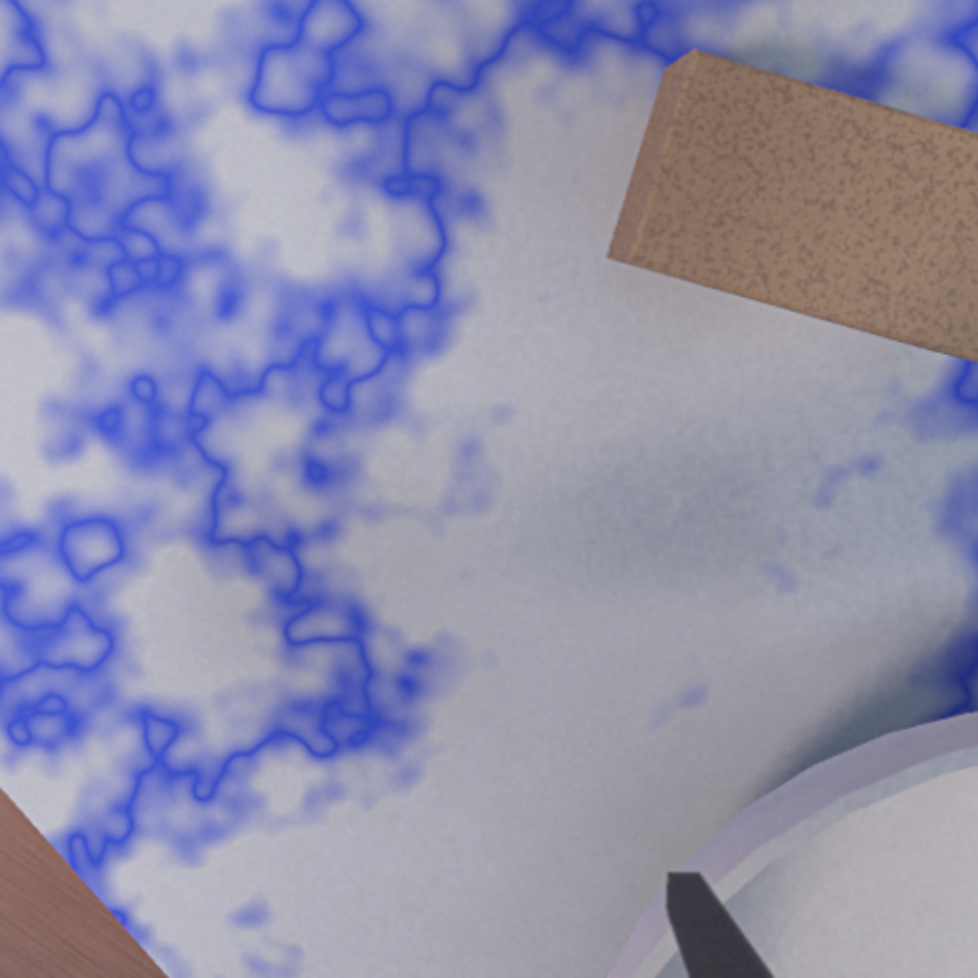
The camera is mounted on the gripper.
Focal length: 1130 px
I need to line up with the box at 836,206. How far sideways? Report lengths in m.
Right 0.07 metres
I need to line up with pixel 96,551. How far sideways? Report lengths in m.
Left 0.05 metres
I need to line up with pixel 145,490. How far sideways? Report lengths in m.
Left 0.04 metres
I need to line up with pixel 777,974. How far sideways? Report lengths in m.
Right 0.08 metres
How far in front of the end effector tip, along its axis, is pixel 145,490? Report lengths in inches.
Approx. 4 inches
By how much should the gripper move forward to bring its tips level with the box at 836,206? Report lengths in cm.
Approx. 7 centimetres
